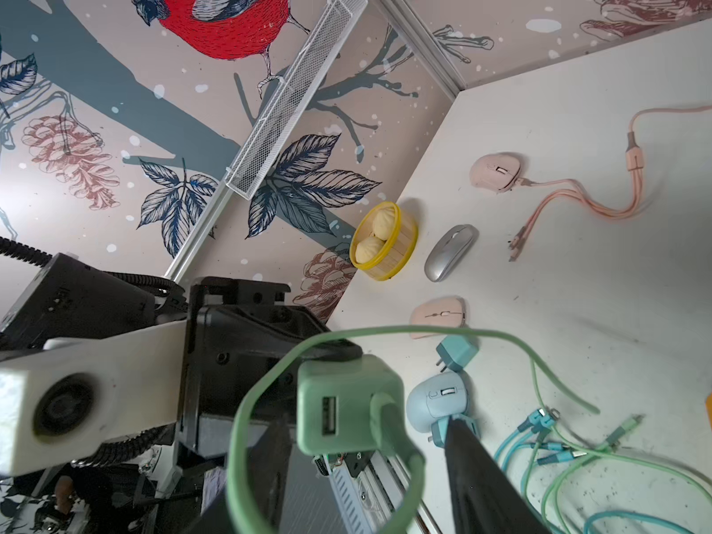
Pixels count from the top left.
[request] From this photo, how wide is the pale pink wireless mouse seen at (495, 171), in centimeters?
[reply] 8.4
[request] What's the camera's distance to the pale pink wireless mouse seen at (495, 171), in centimeters?
[reply] 52.1
[request] what is distance between the pale pink wireless mouse seen at (495, 171) and the sage-green cube-shaped USB charger seen at (337, 386)
I need it in centimeters.
[reply] 51.1
